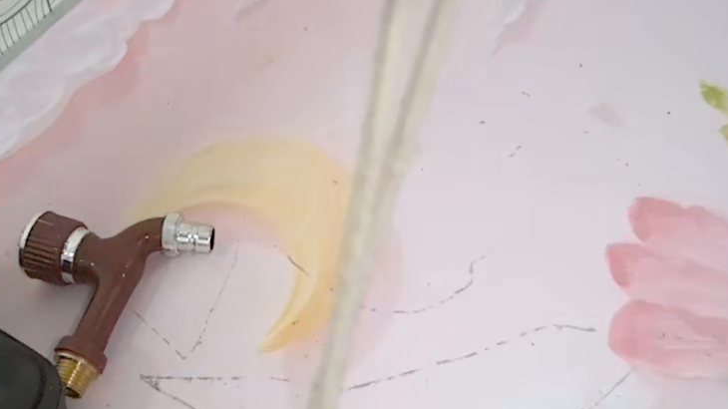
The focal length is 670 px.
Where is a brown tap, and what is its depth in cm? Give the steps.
Pixel: (63, 252)
Edge pixels: (35, 217), (127, 299)
Size in the image = √((127 - 35)² + (299 - 217)²) = 123 px
Physical size ≈ 7.0 cm
Distance from the camera = focal length · physical size / size in the image = 670 · 7.0 / 123 = 38.1 cm
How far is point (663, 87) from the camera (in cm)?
42.9
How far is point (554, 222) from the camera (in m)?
0.384
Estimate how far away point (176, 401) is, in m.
0.353
